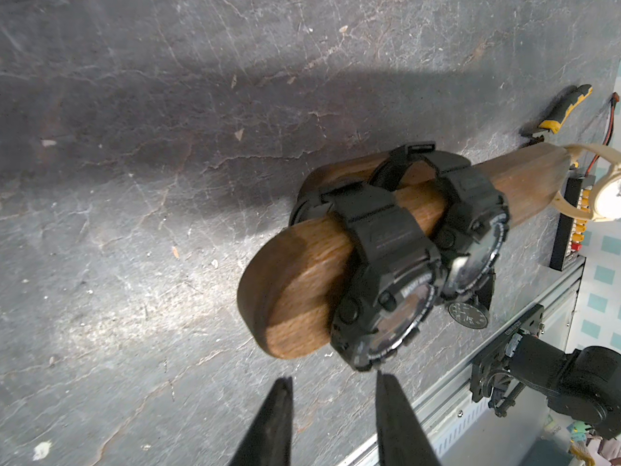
1. Forward gap along the gripper's pointing direction between gripper tips and the beige watch seen at (609, 199), in mm?
The beige watch seen at (609, 199): 132 millimetres.
2. Find the gripper displacement, left-right and up-down in the camera view, that aligns it with the beige watch seen at (609, 199). Answer in mm.
Go 185 millimetres right and 3 millimetres up.
3. Which way should I jog the tool to line it up with the black watch seen at (390, 295), left or right?
I'm going with right.
4. For this image, determine the depth of the black watch seen at (390, 295). Answer in mm.
I'd say 105 millimetres.
